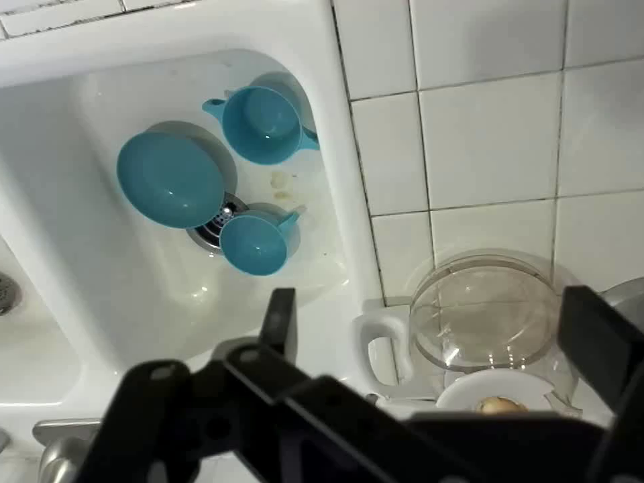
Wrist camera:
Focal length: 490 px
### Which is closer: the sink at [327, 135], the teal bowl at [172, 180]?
The sink

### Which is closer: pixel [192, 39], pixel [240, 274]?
Pixel [192, 39]

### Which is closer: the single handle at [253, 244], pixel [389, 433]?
Pixel [389, 433]

